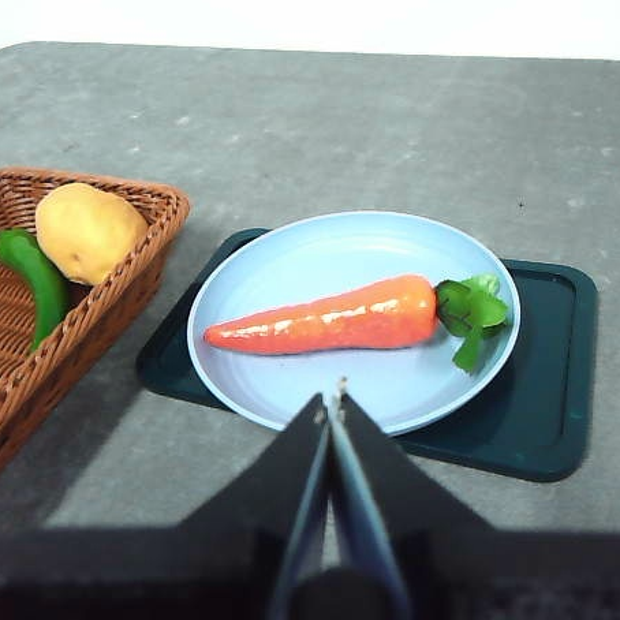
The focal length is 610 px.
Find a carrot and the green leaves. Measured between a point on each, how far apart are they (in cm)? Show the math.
Carrot: pixel (340, 317), depth ≈ 35.1 cm
Green leaves: pixel (473, 310), depth ≈ 32.9 cm
Offset across the image ≈ 7.1 cm
Depth offset = 35.1 − 32.9 = 2.2 cm
Straight-line distance = √(offset across the image² + depth offset²) = √(7.1² + 2.2²) = 7.4 cm
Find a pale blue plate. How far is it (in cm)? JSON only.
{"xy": [333, 257], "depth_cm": 42.7}
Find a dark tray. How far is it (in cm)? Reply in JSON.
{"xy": [538, 402], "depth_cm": 33.1}
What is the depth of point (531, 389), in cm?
33.7
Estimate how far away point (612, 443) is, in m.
0.314
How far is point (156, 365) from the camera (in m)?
0.380
